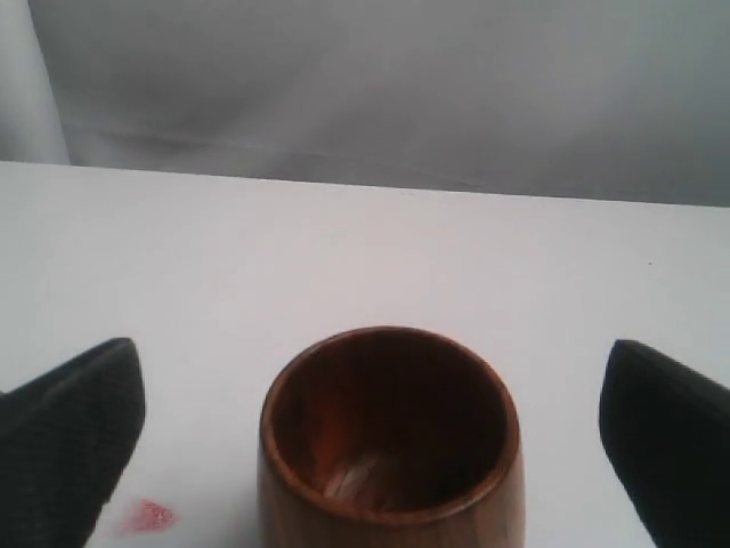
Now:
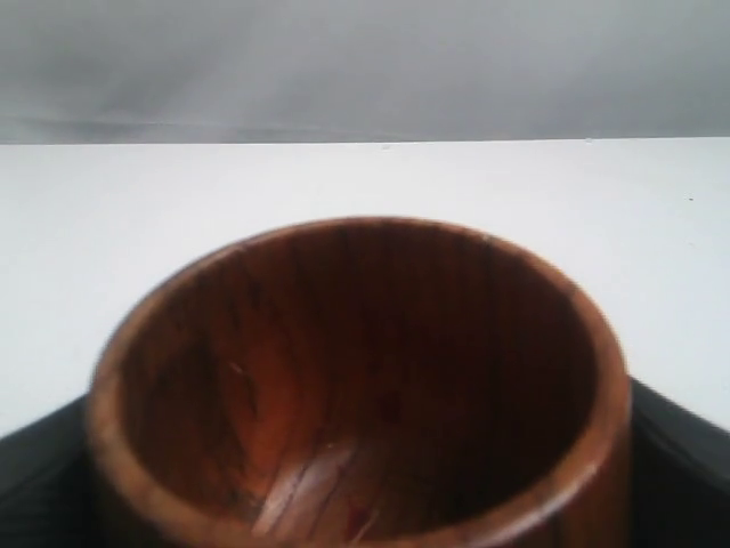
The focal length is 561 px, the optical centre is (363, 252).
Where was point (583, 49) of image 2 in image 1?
[589, 112]
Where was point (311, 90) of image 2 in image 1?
[351, 127]
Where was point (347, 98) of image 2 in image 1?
[381, 136]
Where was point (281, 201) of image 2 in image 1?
[324, 242]
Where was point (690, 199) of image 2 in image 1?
[650, 266]
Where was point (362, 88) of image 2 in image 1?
[395, 129]
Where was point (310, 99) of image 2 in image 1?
[349, 134]
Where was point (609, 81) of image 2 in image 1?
[611, 140]
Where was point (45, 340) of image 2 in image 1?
[156, 350]
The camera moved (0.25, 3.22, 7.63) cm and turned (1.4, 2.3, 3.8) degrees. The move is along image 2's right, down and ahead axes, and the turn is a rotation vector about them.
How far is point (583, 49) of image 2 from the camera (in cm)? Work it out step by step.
Same point in image 1: (589, 112)
Lens distortion: small
Corrected for the turn = (589, 112) rotated by (-1.4, -2.3, -3.8) degrees = (553, 115)
Shift in y = 115 − 49 = 66 px
Pixels from centre = 115 − 252 = -137 px
Depth = (focal length × move down − pixels from centre × move ahead) ÷ shift = (561 × 3.22 − (-137) × 7.63) ÷ 66 = (1806.42 − (-1045.31)) ÷ 66 = 2851.73 ÷ 66 = 43.2 cm
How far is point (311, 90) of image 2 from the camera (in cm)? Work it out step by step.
Same point in image 1: (351, 127)
Lens distortion: small
Corrected for the turn = (351, 127) rotated by (-1.4, -2.3, -3.8) degrees = (321, 143)
Shift in y = 143 − 90 = 53 px
Pixels from centre = 143 − 252 = -109 px
Depth = (focal length × move down − pixels from centre × move ahead) ÷ shift = (561 × 3.22 − (-109) × 7.63) ÷ 53 = (1806.42 − (-831.67)) ÷ 53 = 2638.09 ÷ 53 = 49.8 cm
